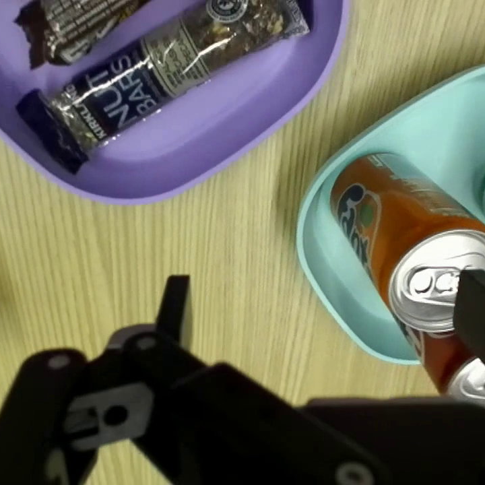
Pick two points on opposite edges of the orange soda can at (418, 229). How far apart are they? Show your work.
Actual size ≈ 5.1 cm
Edges: (369, 274), (453, 199)
Size in the image = √((453 − 369)² + (274 − 199)²) = 113 px
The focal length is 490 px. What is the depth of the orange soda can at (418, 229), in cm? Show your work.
Depth = focal length × actual size / size in the image = 490 × 5.1 / 113 = 22.1 cm
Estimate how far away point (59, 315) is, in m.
0.33
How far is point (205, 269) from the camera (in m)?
0.33
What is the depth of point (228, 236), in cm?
31.8
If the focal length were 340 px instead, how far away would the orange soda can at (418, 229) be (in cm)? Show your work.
Depth = focal length × actual size / size in the image = 340 × 5.1 / 113 = 15.3 cm
